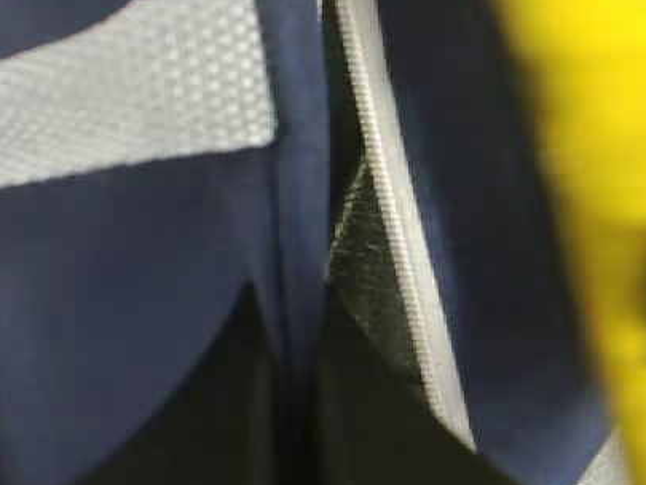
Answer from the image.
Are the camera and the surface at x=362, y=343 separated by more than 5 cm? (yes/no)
yes
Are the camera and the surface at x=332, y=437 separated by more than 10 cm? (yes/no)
no
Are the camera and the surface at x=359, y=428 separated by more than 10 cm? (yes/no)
no
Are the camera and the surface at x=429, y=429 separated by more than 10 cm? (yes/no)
no
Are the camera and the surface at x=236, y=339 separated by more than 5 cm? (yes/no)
yes
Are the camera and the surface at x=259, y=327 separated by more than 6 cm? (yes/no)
yes
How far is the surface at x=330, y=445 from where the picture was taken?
roughly 7.8 cm
